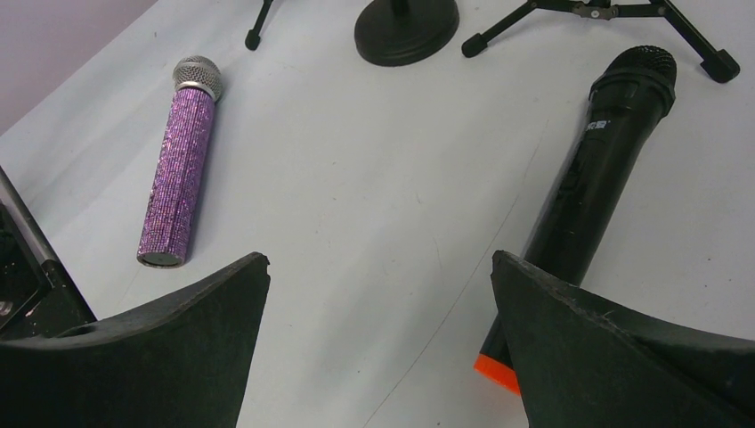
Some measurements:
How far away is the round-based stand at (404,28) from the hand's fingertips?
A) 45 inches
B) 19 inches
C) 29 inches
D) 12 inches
D) 12 inches
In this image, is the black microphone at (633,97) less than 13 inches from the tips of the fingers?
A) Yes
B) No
A) Yes
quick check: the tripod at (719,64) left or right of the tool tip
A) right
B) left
A) right
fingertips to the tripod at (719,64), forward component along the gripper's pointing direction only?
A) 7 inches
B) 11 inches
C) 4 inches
A) 7 inches
